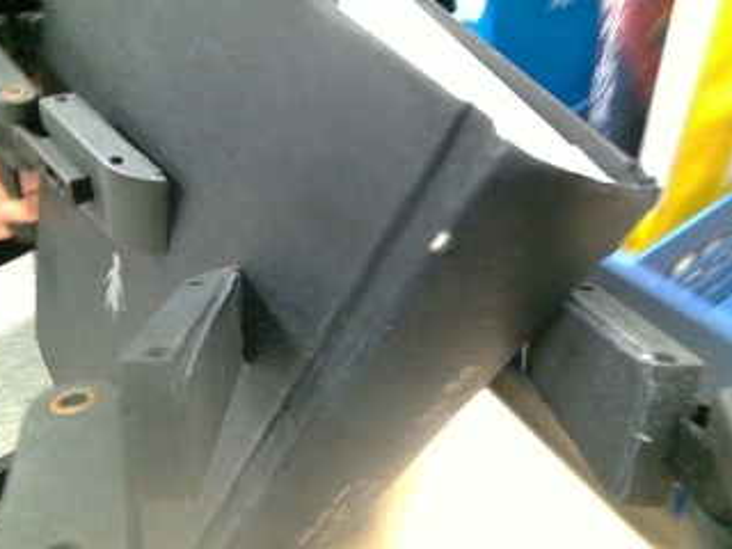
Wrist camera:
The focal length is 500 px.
### Camera-wise, the spot at [69, 35] or the book at [314, 147], which is closer?
book at [314, 147]

### Camera-wise, the spot at [566, 458] or the spot at [396, 248], which is closer?
spot at [396, 248]

### Camera-wise, the spot at [618, 106] or the spot at [657, 362], which is closer?
spot at [657, 362]

### Camera-wise, the spot at [634, 378] or the spot at [625, 282], which is closer?
spot at [634, 378]

### The book at [314, 147] from the spot at [618, 106], distance? [meters]
0.201

### what's the real distance the spot at [69, 35] to the spot at [566, 458]
[meters]
0.241

